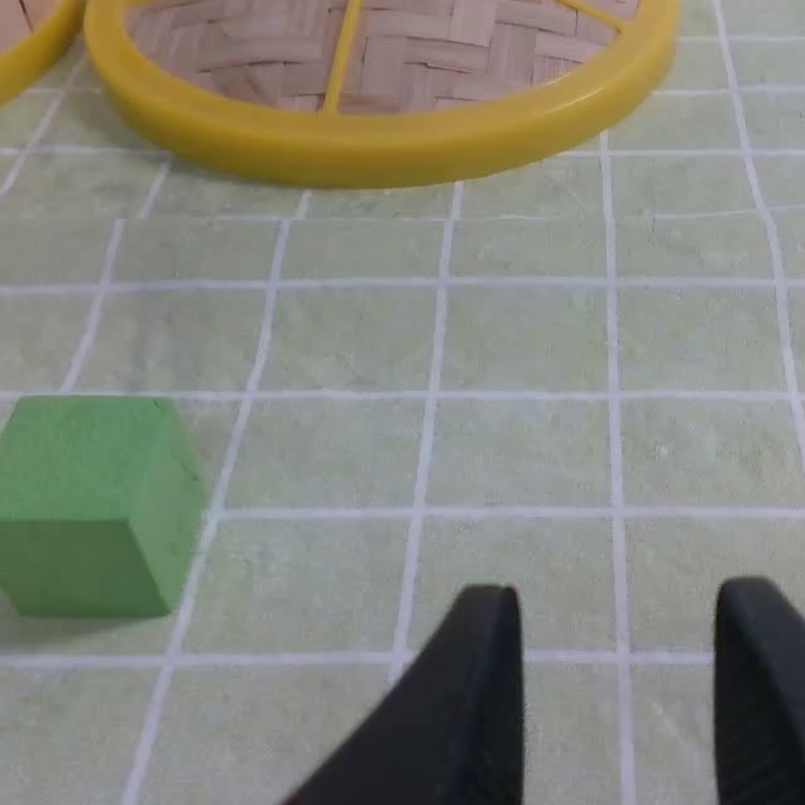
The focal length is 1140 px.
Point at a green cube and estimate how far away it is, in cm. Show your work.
Location: (81, 518)
Edge pixels: (82, 615), (85, 396)
Apparent span = √((85 − 82)² + (615 − 396)²) = 219 px
Physical span ≈ 4.8 cm
Distance = focal length × physical span / apparent span = 1140 × 4.8 / 219 = 25.0 cm
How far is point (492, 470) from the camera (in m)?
0.290
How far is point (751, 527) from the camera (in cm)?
27.7
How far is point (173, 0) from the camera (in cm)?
43.0
